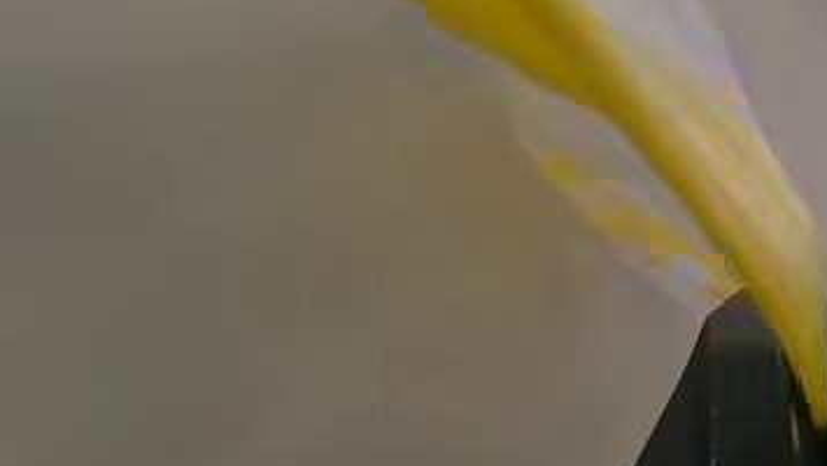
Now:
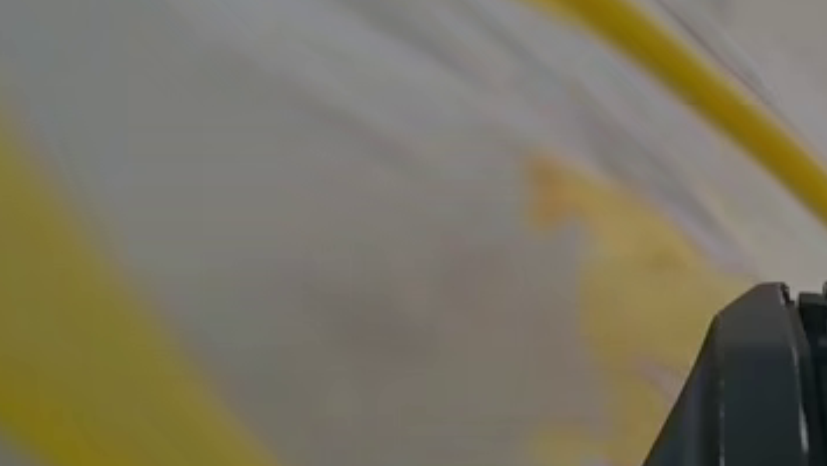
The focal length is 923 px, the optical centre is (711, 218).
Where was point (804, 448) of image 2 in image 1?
on the gripper
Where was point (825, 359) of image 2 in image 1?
on the gripper
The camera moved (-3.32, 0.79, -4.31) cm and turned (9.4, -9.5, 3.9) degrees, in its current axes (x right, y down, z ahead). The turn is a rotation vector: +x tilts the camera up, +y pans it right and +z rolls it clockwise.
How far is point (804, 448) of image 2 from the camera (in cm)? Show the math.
In image 1: it moves with the camera, so can't triangulate
Depth ≈ 6.6 cm
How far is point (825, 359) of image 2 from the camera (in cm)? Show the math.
In image 1: it moves with the camera, so can't triangulate
Depth ≈ 7.7 cm
